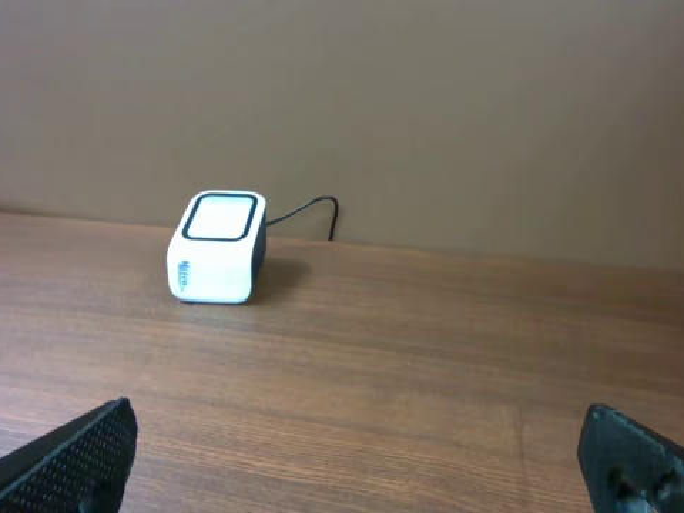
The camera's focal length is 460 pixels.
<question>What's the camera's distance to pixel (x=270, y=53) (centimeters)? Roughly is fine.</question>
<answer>56</answer>
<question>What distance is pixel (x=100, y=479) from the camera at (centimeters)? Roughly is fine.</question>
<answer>8</answer>
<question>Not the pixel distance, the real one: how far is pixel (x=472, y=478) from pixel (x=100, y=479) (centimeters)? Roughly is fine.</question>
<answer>27</answer>
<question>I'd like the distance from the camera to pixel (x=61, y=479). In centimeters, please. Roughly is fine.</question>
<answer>7</answer>
